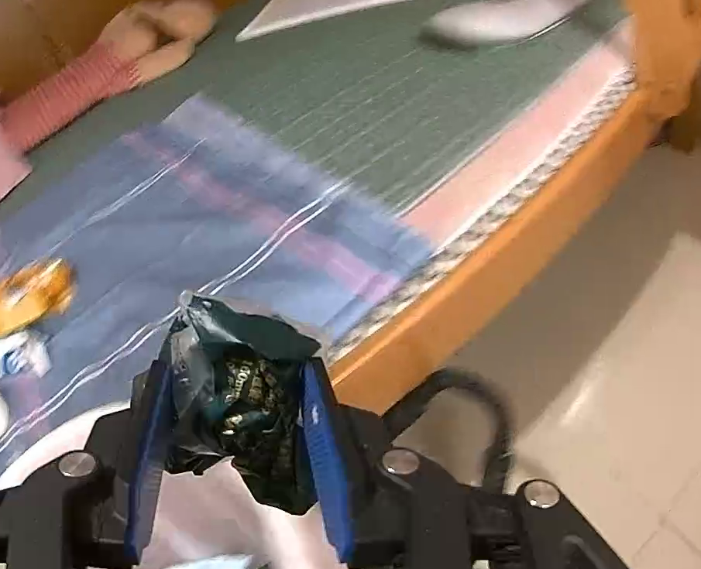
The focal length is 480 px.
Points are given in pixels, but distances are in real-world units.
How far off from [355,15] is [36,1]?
1073 mm

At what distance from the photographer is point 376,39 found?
84.8cm

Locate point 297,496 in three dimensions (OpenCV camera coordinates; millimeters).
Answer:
(-11, 55, 114)

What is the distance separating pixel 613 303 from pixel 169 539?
77.1 cm

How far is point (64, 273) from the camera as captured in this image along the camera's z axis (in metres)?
0.520

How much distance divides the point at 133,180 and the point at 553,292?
0.749 m

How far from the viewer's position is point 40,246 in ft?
2.093

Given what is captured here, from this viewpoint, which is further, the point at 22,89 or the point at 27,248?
the point at 22,89

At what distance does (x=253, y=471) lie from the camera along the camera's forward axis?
0.358 feet

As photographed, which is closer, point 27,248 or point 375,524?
point 375,524

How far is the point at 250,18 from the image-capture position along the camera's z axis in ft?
4.055

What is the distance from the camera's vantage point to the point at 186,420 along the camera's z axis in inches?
4.14

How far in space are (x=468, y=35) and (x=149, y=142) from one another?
1.927ft

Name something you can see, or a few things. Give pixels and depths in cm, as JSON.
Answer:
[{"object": "crumpled dark green wrapper", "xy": [245, 389], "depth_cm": 10.8}, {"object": "wooden-framed bed", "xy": [520, 246], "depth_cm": 49.3}, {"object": "blue blanket", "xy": [171, 231], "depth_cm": 56.2}]

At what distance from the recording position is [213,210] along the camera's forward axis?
22.40 inches

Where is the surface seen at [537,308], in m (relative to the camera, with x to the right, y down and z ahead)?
(0.334, 0.045, 0.802)

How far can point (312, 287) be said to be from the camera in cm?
44.1

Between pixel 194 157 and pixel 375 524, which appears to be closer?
pixel 375 524
